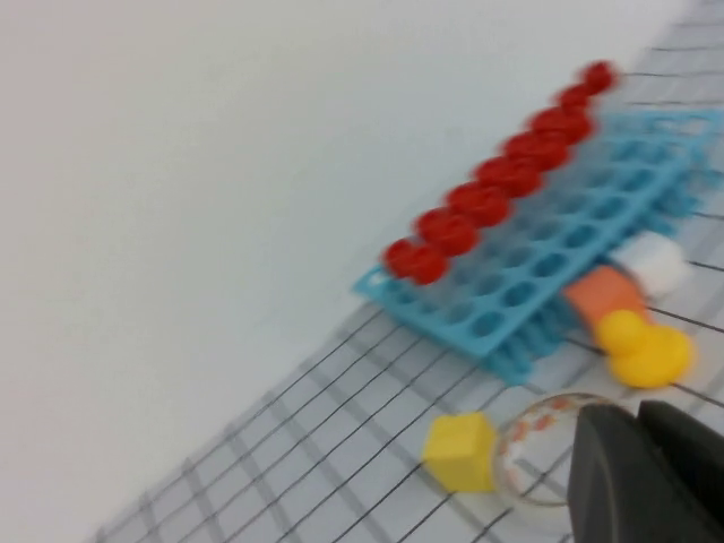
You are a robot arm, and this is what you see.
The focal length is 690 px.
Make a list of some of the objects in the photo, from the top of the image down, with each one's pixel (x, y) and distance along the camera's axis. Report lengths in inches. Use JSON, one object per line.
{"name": "red cap", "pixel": [597, 77], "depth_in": 21.1}
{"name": "red cap", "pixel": [577, 95], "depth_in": 20.9}
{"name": "red cap", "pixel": [554, 119], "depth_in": 20.5}
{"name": "red cap", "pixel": [580, 126], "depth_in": 19.8}
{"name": "red cap", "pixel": [525, 144], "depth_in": 20.1}
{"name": "red cap", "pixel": [552, 151], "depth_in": 19.1}
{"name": "blue plastic rack", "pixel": [644, 170], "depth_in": 19.8}
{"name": "red cap", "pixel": [489, 172], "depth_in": 20.1}
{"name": "red cap", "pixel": [524, 178], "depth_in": 18.8}
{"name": "red cap", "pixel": [428, 224], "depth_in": 19.9}
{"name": "red cap", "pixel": [457, 235], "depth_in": 18.3}
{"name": "red cap", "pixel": [397, 258], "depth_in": 19.4}
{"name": "red cap", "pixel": [429, 265], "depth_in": 18.1}
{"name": "white block", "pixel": [658, 265], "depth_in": 18.3}
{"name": "orange block", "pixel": [605, 290], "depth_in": 17.6}
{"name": "yellow rubber duck", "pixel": [640, 353], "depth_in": 16.0}
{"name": "yellow cube", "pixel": [457, 449], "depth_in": 16.1}

